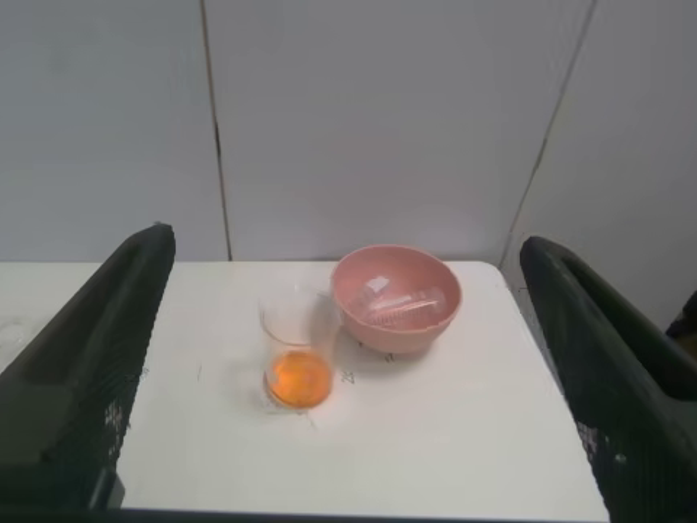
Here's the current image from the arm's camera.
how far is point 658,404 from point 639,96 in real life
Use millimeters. 620 millimeters
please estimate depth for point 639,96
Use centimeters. 58.2 centimeters
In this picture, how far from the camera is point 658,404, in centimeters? 7.8 centimeters
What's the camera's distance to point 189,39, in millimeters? 475 millimeters
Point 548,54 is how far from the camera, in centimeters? 53.5 centimeters
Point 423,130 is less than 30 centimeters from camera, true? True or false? False
